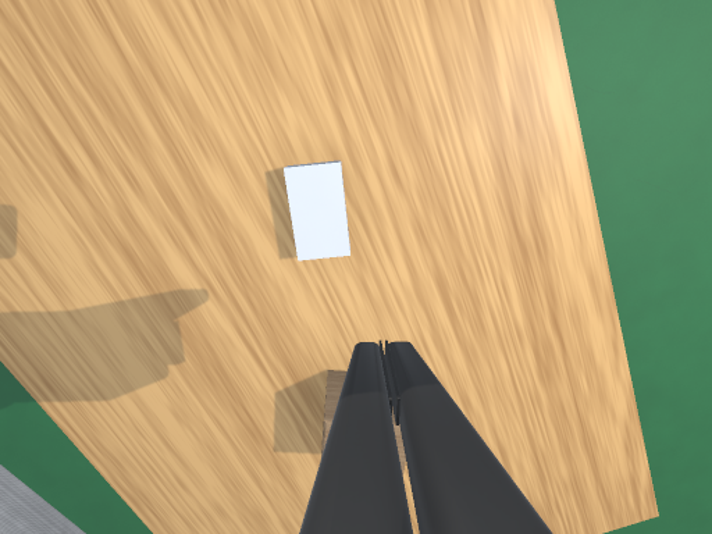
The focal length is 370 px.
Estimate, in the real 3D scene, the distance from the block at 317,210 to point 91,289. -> 15.3 centimetres
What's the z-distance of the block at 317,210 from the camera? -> 19.8 centimetres
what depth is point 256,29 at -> 18.5 centimetres
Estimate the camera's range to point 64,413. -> 25.7 centimetres
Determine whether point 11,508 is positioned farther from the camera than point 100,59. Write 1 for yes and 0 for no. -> 1
